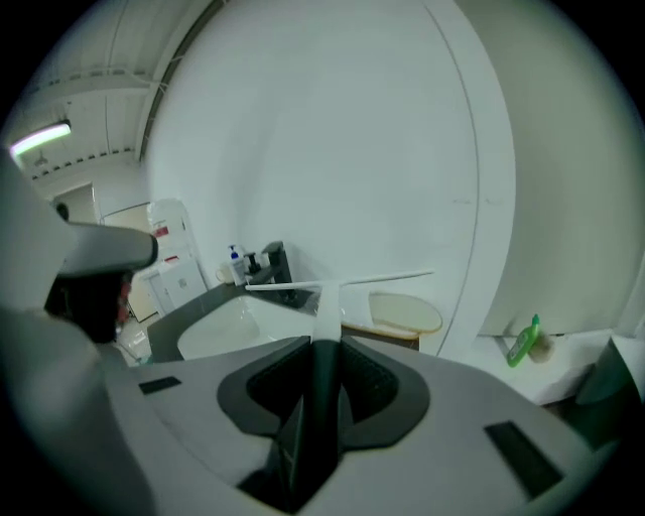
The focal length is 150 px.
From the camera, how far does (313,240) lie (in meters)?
0.439

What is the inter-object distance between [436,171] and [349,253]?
0.281m

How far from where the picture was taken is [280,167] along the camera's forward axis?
0.397 metres

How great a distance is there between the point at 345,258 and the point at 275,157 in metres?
0.362

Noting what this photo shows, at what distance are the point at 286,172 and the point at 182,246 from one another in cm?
109.8

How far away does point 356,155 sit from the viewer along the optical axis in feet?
0.990

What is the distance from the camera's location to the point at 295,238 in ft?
1.529

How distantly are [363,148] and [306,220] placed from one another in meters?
0.235

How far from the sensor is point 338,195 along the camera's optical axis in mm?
357

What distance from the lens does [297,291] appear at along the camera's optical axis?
528 millimetres

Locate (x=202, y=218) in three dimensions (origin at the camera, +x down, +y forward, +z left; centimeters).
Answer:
(-23.4, 72.9, 71.3)

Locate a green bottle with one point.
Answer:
(521,341)

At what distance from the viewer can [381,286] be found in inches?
15.50

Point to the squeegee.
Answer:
[331, 295]

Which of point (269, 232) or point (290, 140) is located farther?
point (269, 232)

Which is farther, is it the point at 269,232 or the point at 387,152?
the point at 269,232

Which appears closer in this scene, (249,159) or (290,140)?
(290,140)

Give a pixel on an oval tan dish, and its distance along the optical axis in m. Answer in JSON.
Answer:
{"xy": [406, 309], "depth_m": 0.330}

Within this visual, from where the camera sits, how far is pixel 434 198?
0.861 ft

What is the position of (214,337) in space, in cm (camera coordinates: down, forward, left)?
(27.3, 42.2, 38.1)
